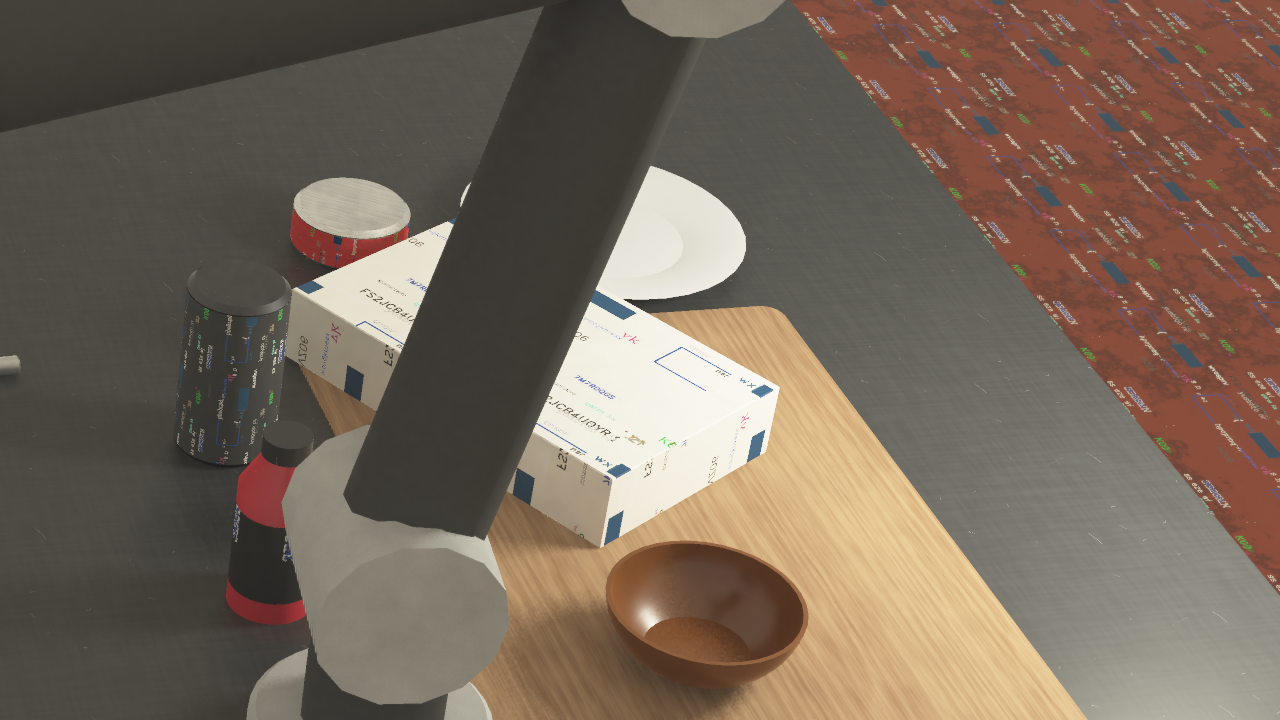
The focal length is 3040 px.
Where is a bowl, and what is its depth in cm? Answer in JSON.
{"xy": [705, 613], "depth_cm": 189.5}
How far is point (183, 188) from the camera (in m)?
2.258
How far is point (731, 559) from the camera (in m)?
1.897
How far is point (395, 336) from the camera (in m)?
2.023
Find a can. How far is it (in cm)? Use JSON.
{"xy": [346, 221], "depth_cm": 218.4}
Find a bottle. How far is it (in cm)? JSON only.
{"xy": [263, 530], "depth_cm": 179.4}
